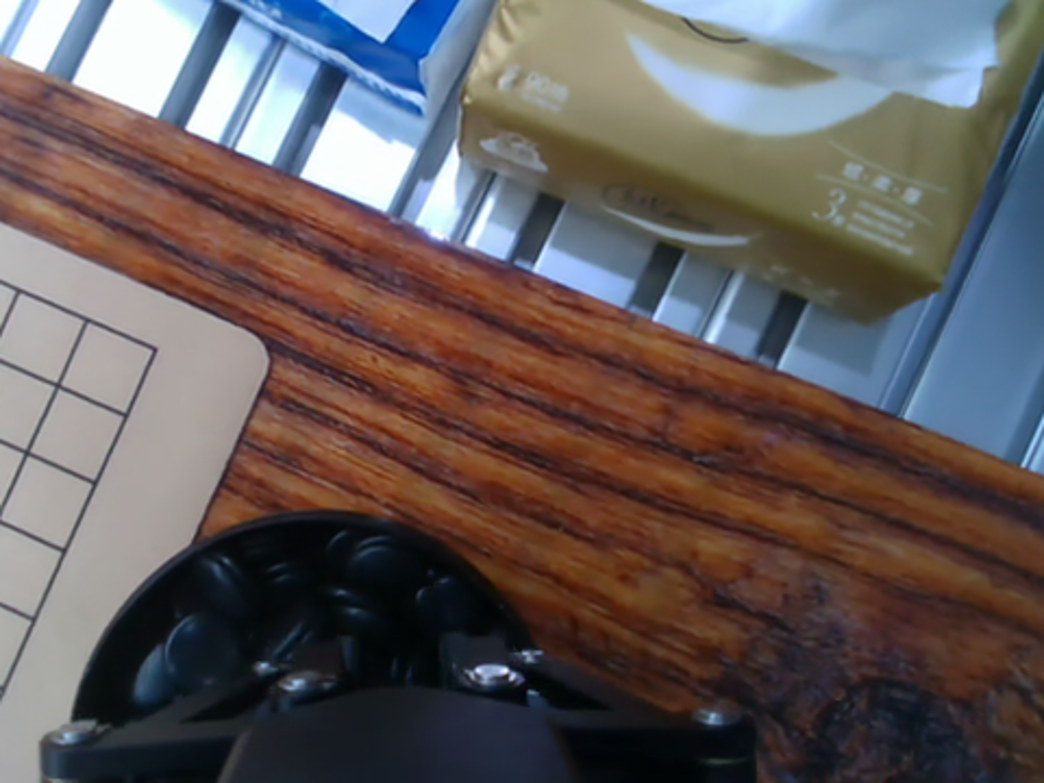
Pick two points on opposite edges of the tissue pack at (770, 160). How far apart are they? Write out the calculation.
Physical size ≈ 13.1 cm
Edge pixels: (479, 160), (992, 160)
Size in pixels = 992 − 479 = 513 px
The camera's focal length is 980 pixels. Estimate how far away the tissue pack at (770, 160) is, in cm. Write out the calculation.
Distance = focal length × physical size ÷ size in pixels = 980 × 13.1 ÷ 513 = 25.0 cm
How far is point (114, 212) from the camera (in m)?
0.31
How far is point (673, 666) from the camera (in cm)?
29.2
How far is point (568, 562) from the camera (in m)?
0.30
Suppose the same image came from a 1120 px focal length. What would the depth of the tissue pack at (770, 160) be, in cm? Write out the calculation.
Distance = focal length × physical size ÷ size in pixels = 1120 × 13.1 ÷ 513 = 28.6 cm
